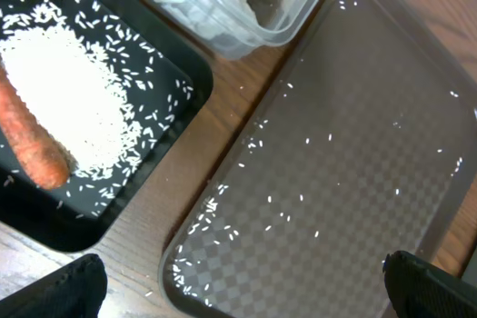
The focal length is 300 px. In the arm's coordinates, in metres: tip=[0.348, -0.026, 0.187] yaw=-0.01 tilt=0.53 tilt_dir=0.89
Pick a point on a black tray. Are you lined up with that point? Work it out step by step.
Black tray: pixel (374, 103)
Going straight down, the gripper lands at: (170, 189)
Error right in the image ≈ 0.232 m
Error up in the image ≈ 0.093 m
Image right, in the arm's axes = (cos(yaw), sin(yaw)) = (cos(-0.01), sin(-0.01)) = (1.000, -0.010)
Image up, in the arm's axes = (-sin(yaw), cos(yaw)) = (0.010, 1.000)
Move = error right · image right + error up · image up = 0.232 · (1.000, -0.010) + 0.093 · (0.010, 1.000) = (0.233, 0.091) m
New position = tip + move = (0.348, -0.026) + (0.233, 0.091) = (0.581, 0.065) m
Distance to move = √(0.233² + 0.091²) = 0.250 m
Lined up (within 0.02 m)? 0.250 ≥ 0.02, so no
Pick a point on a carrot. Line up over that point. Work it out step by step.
Carrot: pixel (39, 155)
Going straight down, the gripper lands at: (170, 189)
Error right in the image ≈ -0.099 m
Error up in the image ≈ 0.032 m
Image right, in the arm's axes = (cos(yaw), sin(yaw)) = (cos(-0.01), sin(-0.01)) = (1.000, -0.010)
Image up, in the arm's axes = (-sin(yaw), cos(yaw)) = (0.010, 1.000)
Move = error right · image right + error up · image up = -0.099 · (1.000, -0.010) + 0.032 · (0.010, 1.000) = (-0.099, 0.033) m
New position = tip + move = (0.348, -0.026) + (-0.099, 0.033) = (0.249, 0.007) m
Distance to move = √((-0.099)² + 0.033²) = 0.104 m
Lined up to begin with (within 0.02 m)? 0.104 ≥ 0.02, so no
